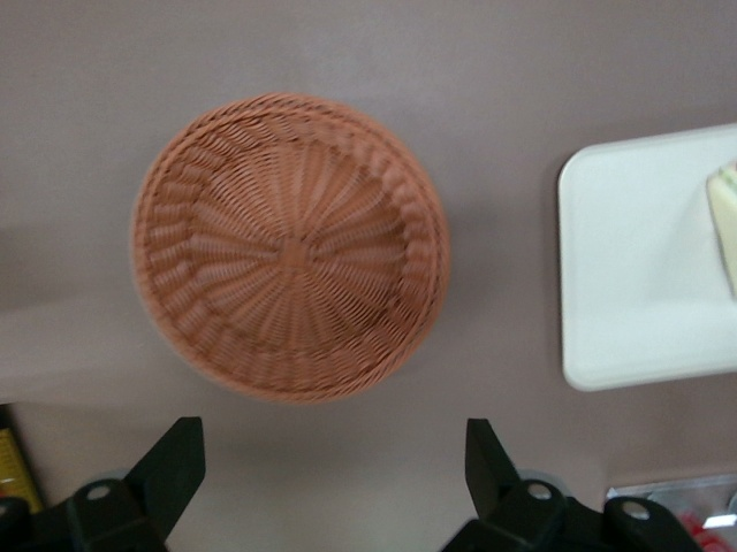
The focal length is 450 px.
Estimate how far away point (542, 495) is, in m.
0.101
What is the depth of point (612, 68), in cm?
41.9
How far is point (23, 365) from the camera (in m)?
0.498
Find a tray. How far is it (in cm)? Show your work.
Position in the image: (645, 266)
Opposite edges: (646, 137), (652, 382)
Size in the image = sqrt((652 - 646)^2 + (382 - 137)^2) = 245 px
Actual size: about 27.2 cm
Depth = focal length * actual size / size in the image = 450 * 27.2 / 245 = 50.0 cm
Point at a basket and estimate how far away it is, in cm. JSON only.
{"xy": [288, 247], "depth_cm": 45.1}
